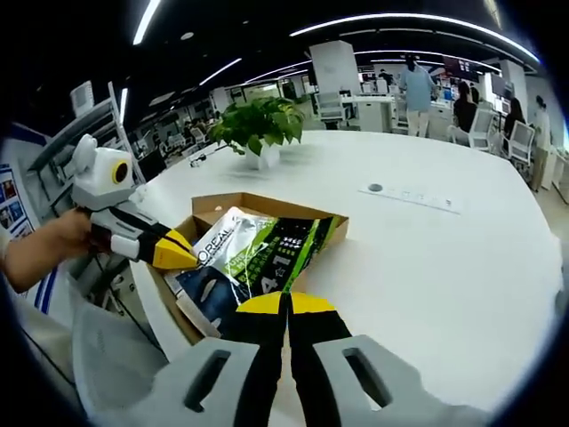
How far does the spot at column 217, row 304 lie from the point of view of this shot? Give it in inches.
roughly 6.0 inches

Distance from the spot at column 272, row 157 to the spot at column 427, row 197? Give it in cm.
roughly 57.7 centimeters

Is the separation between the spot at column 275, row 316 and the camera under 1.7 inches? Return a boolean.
false

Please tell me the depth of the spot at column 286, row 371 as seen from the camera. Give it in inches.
roughly 7.0 inches

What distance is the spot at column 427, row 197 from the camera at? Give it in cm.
roughly 37.4 centimeters

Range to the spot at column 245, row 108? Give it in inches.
roughly 21.8 inches

